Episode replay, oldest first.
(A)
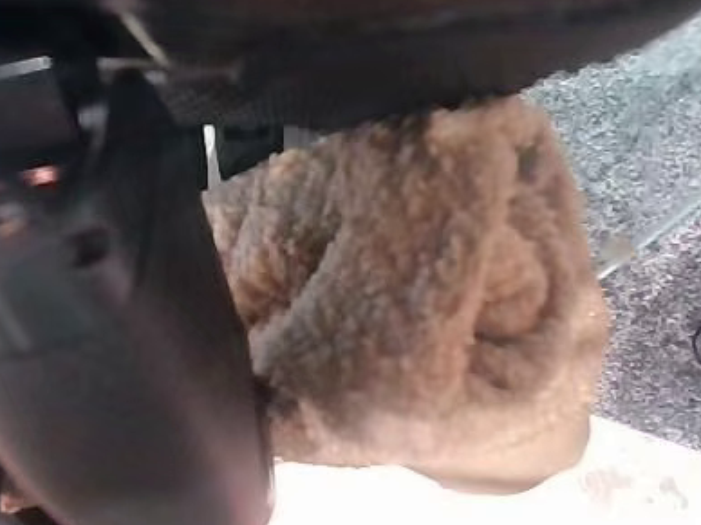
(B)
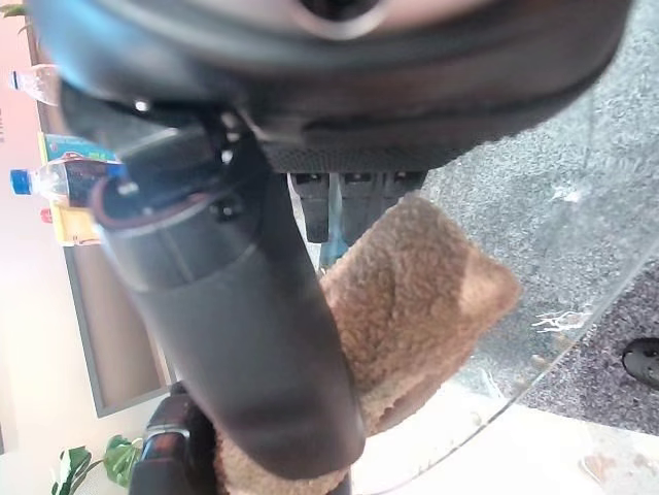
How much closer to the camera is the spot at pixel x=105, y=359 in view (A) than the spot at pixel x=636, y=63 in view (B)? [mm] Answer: 308 mm
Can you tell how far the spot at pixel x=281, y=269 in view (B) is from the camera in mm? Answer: 77 mm
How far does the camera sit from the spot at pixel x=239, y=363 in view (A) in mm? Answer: 83 mm
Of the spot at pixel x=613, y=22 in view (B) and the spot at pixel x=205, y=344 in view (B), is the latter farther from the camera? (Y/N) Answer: Y
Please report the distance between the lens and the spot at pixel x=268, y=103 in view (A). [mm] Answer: 64 mm
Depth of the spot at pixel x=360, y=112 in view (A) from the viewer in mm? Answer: 71 mm
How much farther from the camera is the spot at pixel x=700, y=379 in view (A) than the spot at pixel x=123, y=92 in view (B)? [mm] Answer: 504 mm
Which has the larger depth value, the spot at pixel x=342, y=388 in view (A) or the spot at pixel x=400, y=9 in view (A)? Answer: the spot at pixel x=342, y=388 in view (A)
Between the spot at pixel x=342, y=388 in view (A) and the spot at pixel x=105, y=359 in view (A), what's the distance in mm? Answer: 38 mm
